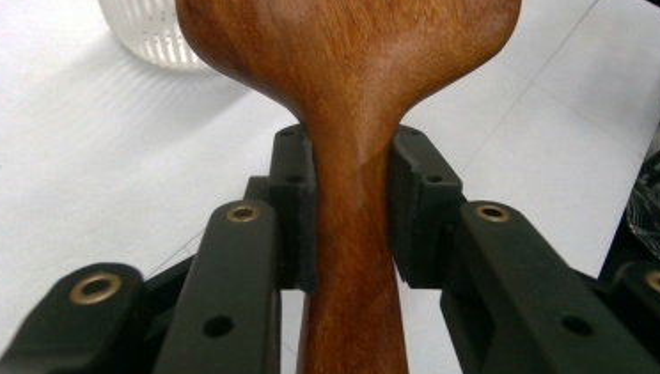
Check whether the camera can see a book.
No

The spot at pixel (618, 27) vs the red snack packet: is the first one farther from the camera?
Not found

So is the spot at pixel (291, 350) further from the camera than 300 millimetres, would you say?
No

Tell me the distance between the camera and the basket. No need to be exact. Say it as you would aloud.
Two hundred thirty-one millimetres

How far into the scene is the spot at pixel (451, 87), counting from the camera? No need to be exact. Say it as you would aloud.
Three hundred eighteen millimetres

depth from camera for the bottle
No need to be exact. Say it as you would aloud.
No bottle in this image

